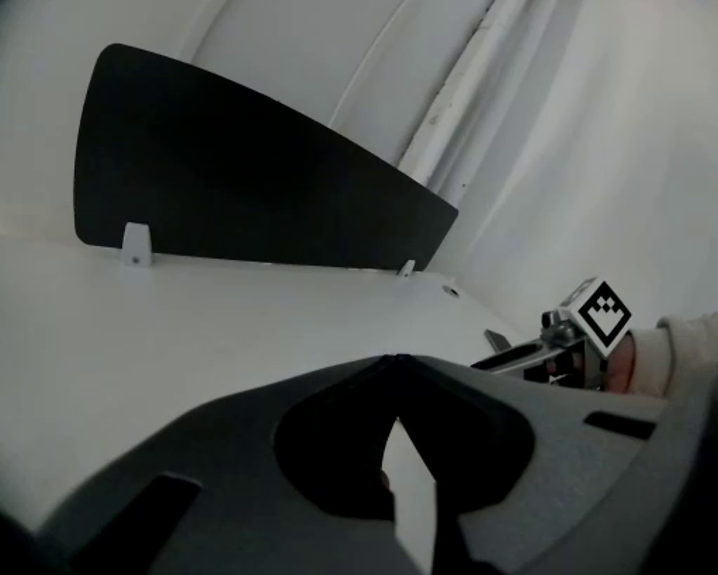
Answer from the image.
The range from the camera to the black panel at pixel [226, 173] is 9.1 inches.
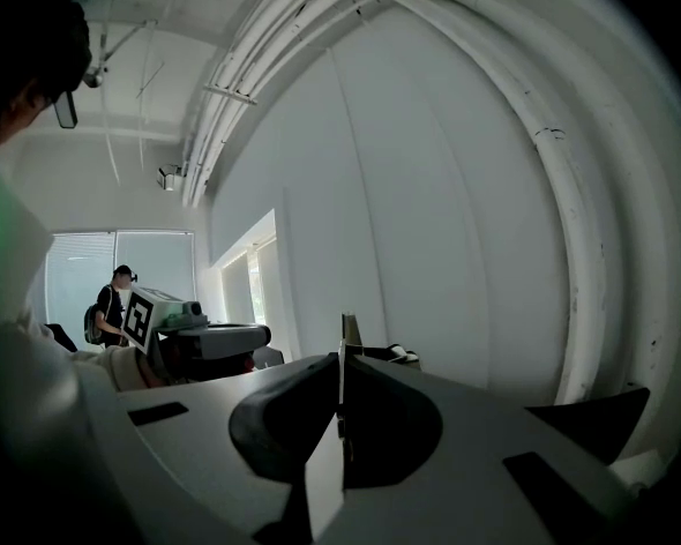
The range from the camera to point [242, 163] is 54.6 inches.
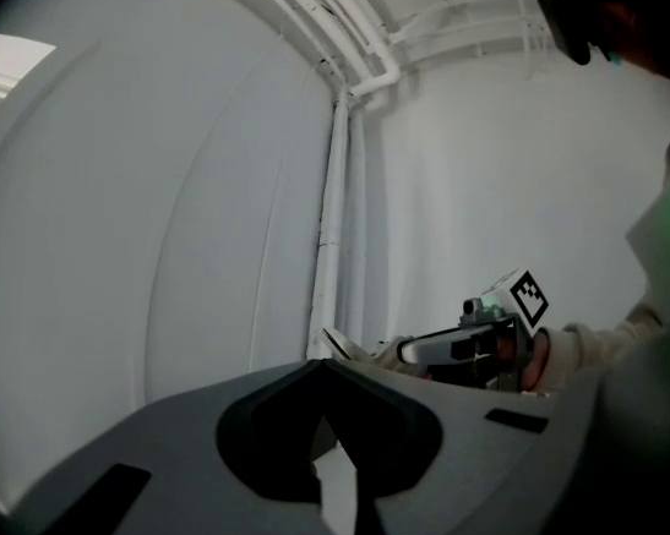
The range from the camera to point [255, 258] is 20.0 inches.
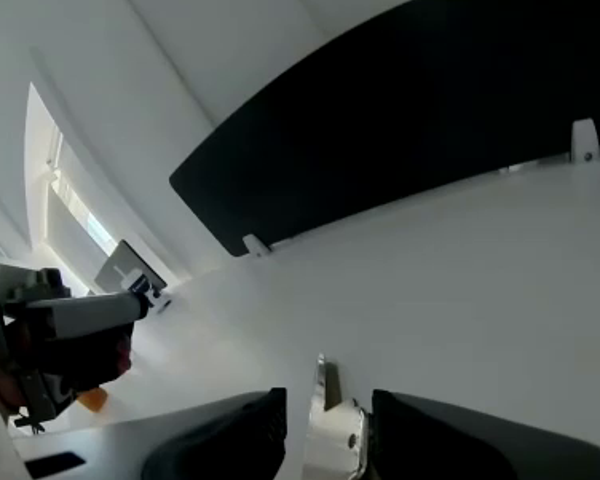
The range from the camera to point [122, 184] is 27.8 inches.
